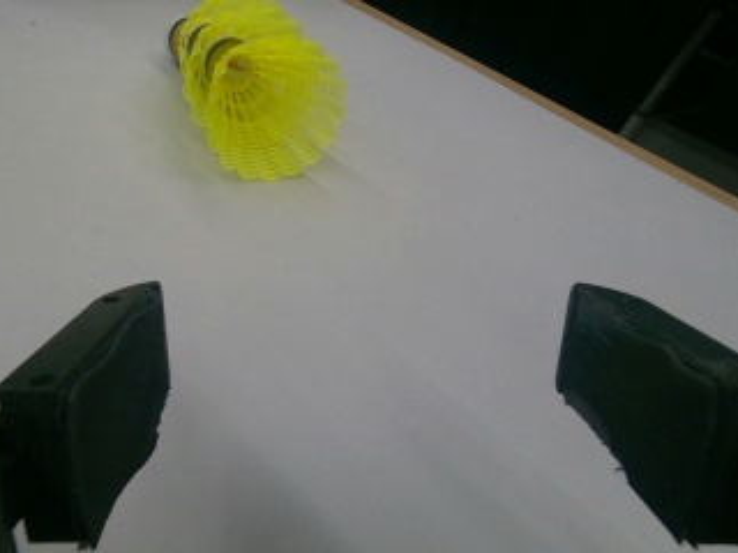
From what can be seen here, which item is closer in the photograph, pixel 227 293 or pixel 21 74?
pixel 227 293

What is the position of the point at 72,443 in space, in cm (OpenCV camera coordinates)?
(-3.7, 2.1, 5.9)

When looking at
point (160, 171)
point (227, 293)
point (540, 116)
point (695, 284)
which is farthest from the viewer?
point (540, 116)

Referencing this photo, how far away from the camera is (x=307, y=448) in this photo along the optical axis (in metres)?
0.140

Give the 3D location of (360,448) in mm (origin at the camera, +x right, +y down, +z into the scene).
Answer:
(-3, 50, 145)

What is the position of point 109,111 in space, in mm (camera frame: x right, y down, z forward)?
(-125, -79, 229)

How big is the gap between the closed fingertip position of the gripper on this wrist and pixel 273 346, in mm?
58

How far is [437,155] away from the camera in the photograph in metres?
0.297

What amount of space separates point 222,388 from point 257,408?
0.47 inches

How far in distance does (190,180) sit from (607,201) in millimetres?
247

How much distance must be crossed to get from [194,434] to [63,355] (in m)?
0.073

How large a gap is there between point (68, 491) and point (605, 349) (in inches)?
3.33

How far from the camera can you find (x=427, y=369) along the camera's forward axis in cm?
17.5

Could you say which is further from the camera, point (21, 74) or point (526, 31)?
point (526, 31)

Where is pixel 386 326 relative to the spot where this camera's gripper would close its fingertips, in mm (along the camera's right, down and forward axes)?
(8, 12, 71)

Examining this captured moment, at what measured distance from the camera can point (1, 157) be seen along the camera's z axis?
18.3cm

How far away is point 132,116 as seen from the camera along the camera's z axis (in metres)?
0.232

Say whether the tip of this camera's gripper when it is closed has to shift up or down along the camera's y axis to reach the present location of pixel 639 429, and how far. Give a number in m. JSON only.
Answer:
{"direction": "down", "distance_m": 0.017}

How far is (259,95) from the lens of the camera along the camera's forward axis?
0.771 feet

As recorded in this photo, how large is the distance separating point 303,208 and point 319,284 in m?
0.047

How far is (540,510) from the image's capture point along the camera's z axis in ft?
0.491

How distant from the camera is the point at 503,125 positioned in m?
0.364

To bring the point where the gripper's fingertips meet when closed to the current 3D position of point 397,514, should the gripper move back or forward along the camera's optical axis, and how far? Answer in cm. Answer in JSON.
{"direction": "forward", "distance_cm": 2.2}

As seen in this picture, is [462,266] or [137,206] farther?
[462,266]

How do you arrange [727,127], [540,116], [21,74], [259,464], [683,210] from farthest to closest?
[727,127]
[540,116]
[683,210]
[21,74]
[259,464]

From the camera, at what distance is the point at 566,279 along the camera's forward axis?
0.793 ft

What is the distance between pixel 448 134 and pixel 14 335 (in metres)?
0.265
